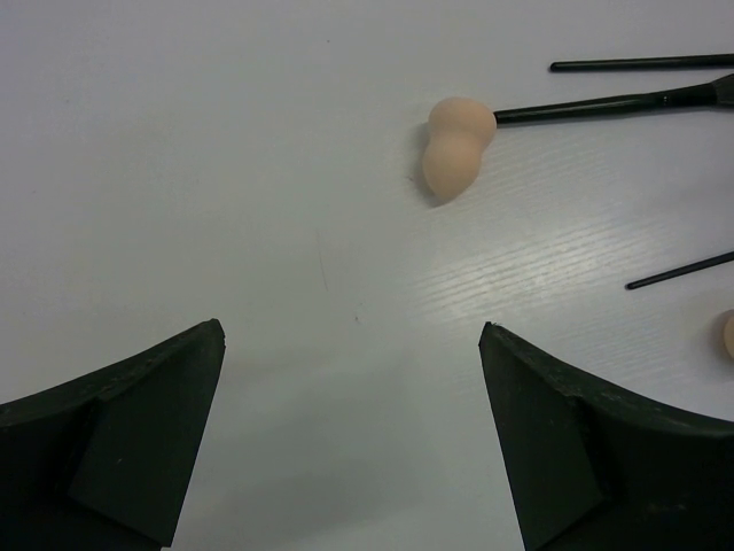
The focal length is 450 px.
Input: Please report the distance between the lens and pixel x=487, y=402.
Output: Approximately 262 millimetres
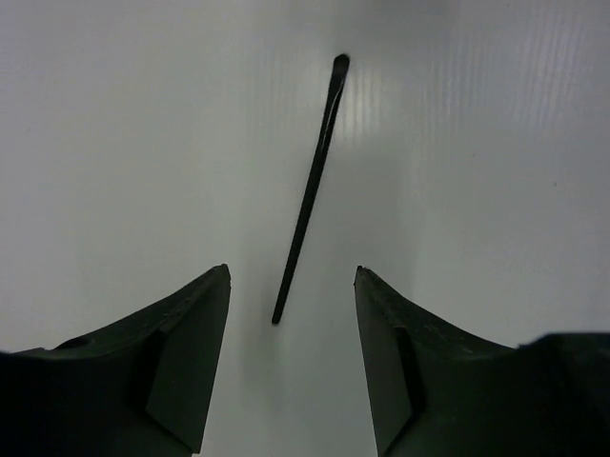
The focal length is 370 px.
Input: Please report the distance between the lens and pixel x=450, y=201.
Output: Approximately 227 millimetres
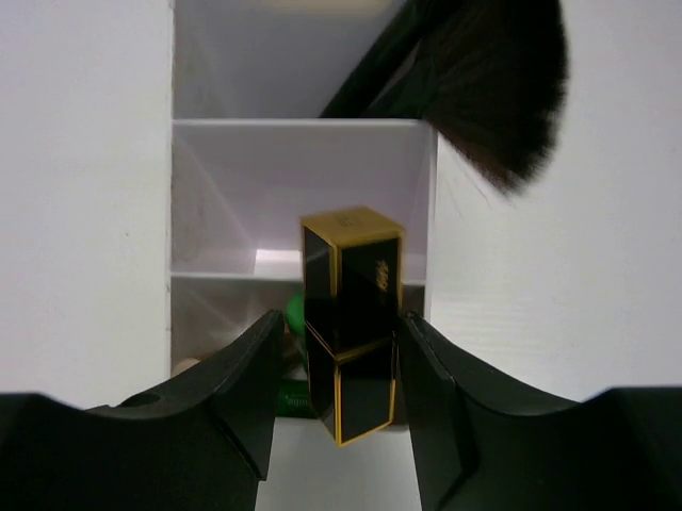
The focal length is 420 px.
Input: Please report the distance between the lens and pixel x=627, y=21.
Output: Approximately 309 millimetres
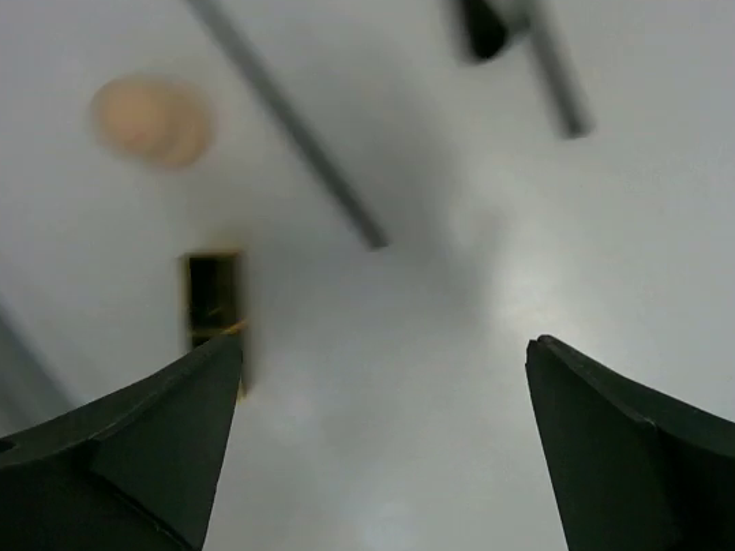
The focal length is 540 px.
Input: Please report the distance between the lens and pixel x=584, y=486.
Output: Approximately 106 millimetres
